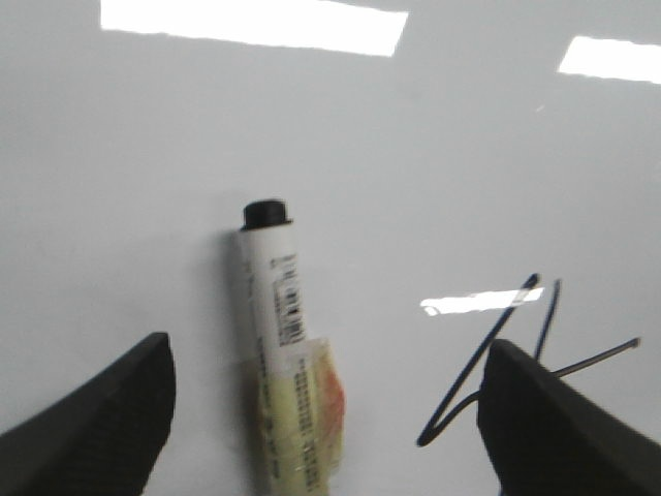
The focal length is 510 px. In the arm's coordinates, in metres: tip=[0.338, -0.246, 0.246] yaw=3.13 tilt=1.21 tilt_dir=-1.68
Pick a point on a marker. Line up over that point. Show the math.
Marker: pixel (284, 342)
Going straight down, the gripper lands at: (271, 473)
Offset right in the picture ≈ -0.006 m (measured in the arm's xy plane; from this camera angle, the point appears right of the landing spot)
Offset up in the picture ≈ 0.025 m
Picture right, in the arm's axes = (cos(yaw), sin(yaw)) = (cos(3.13), sin(3.13)) = (-1.000, 0.012)
Picture up, in the arm's axes = (-sin(yaw), cos(yaw)) = (-0.012, -1.000)
Move = offset right × picture right + offset up × picture up = -0.006 × (-1.000, 0.012) + 0.025 × (-0.012, -1.000) = (0.006, -0.025) m
New position = tip + move = (0.338, -0.246) + (0.006, -0.025) = (0.344, -0.271) m
Length of the move = √(0.006² + (-0.025)²) = 0.026 m
Already lined up (within 0.02 m)? 0.026 ≥ 0.02, so no
